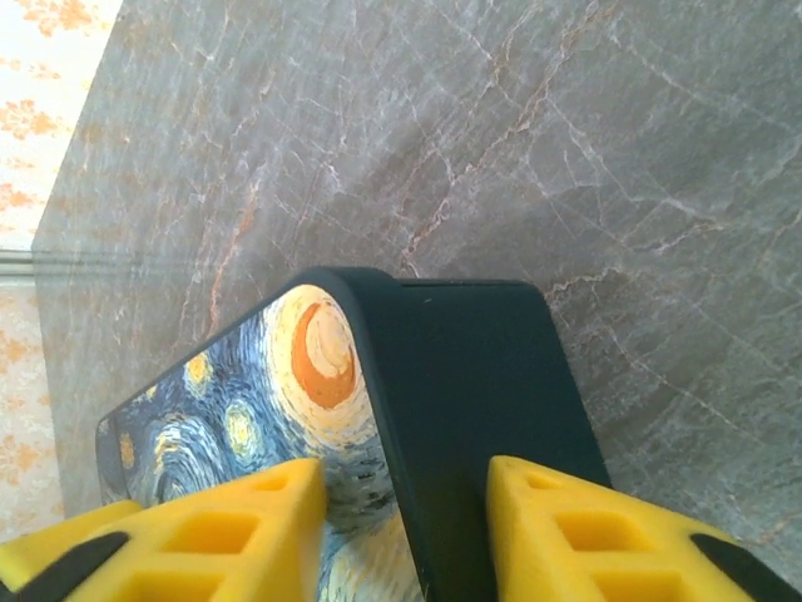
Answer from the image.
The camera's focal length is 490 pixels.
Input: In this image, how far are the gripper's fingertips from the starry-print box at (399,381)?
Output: Roughly 2.3 cm
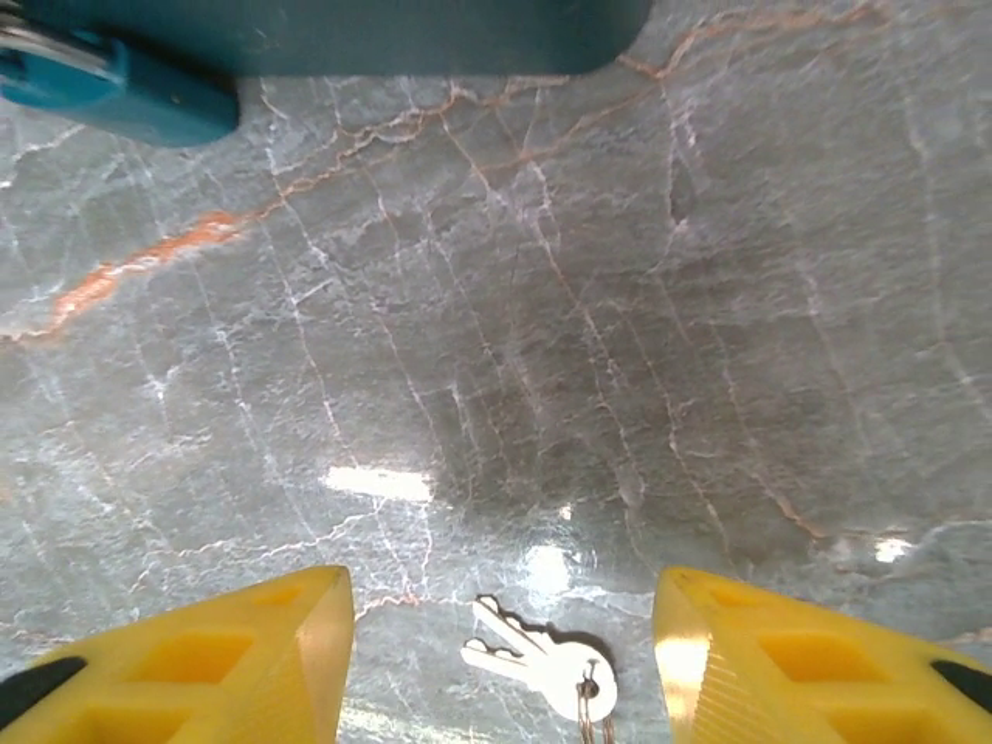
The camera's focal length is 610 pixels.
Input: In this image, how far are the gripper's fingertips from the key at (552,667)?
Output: Roughly 3.5 cm
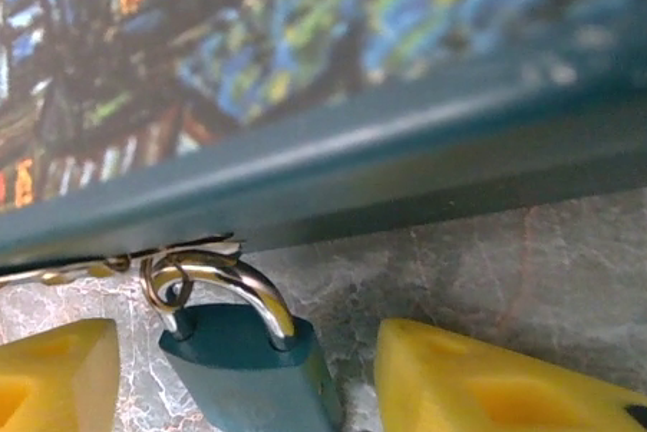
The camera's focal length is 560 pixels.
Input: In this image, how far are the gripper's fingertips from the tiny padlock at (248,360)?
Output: Roughly 0.4 cm
